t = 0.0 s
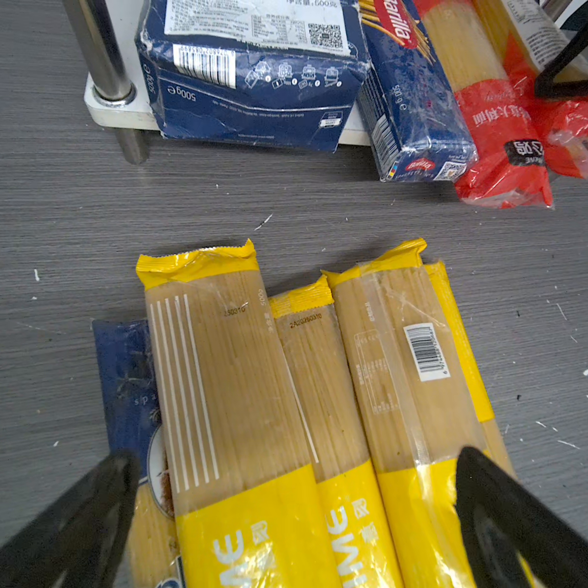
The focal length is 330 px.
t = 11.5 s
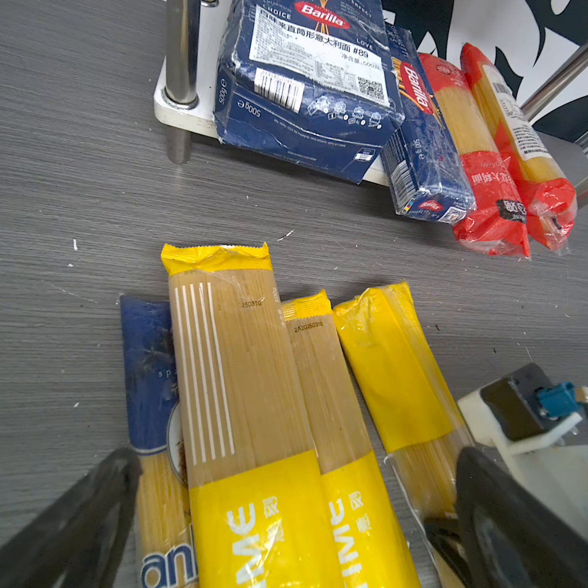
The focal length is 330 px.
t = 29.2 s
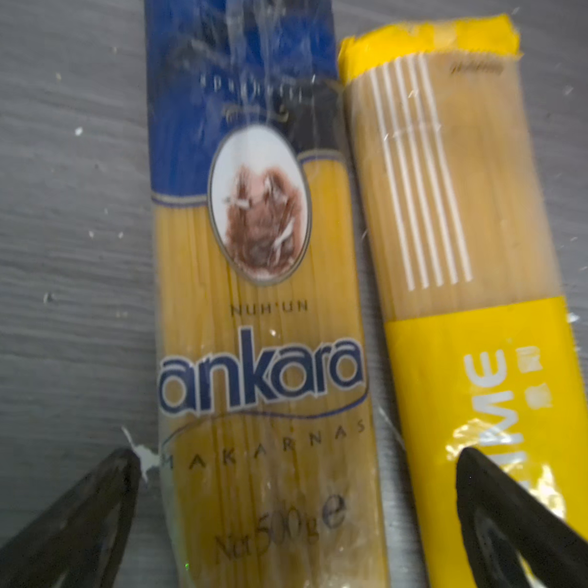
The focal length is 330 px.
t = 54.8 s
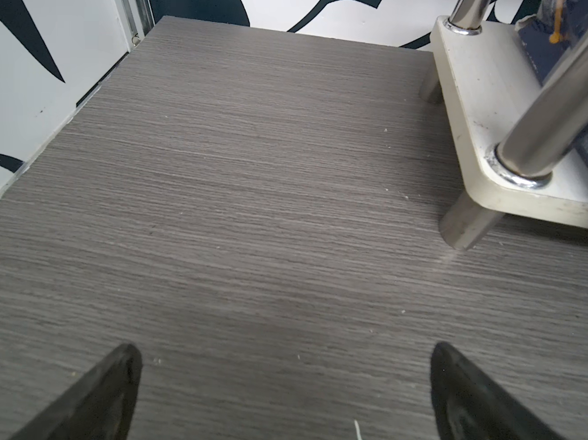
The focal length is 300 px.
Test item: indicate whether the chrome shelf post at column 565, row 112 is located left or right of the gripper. right
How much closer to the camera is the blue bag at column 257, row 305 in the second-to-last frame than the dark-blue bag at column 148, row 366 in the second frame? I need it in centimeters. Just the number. 10.9
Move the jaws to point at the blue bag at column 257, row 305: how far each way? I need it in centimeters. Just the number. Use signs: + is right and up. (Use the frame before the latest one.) (-1.1, +2.9)
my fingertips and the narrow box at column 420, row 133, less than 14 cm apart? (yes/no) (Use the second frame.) no
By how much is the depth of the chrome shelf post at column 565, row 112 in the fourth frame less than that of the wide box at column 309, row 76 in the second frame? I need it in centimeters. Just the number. 11.8
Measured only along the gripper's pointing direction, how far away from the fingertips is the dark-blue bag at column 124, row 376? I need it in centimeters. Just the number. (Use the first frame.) 10.7
